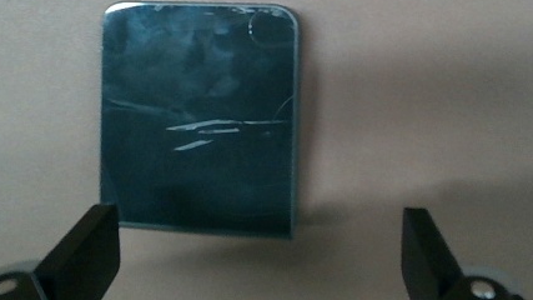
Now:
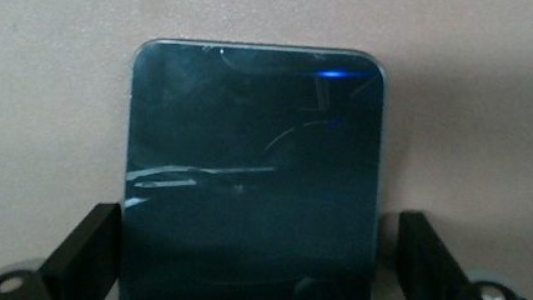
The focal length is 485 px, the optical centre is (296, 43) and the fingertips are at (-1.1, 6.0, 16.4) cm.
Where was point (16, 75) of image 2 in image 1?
[11, 38]
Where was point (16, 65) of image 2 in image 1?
[11, 30]
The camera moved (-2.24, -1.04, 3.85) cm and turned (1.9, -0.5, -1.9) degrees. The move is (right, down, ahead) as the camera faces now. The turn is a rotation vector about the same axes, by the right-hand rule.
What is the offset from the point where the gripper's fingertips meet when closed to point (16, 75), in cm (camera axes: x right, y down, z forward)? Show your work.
Same point in image 1: (11, 38)
Lens distortion: small
Without the rotation = (11, 38) rotated by (-1.9, 0.5, 1.9) degrees = (17, 45)
Parallax in y = 45 - 75 = -30 px
Pixels from centre = 45 - 43 = 2 px
Depth = (focal length * move down - pixels from centre * move ahead) / parallax = (485 * (-1.04) - 2 * 3.85) / (-30) = (-504.4 - 7.7) / (-30) = -512.1 / (-30) = 17.1 cm
Right of the camera = (x - centre x) * depth / focal length = (16 - 296) * 17.1 / 485 = -9.9 cm
Down from the camera = (y - centre y) * depth / focal length = (75 - 43) * 17.1 / 485 = 1.1 cm
Offset = (right, down, depth) - fingertips = (-9.9, 1.1, 17.1) - (-1.1, 6.0, 16.4) = (-8.8, -4.9, 0.7) cm
Between the fingers? no
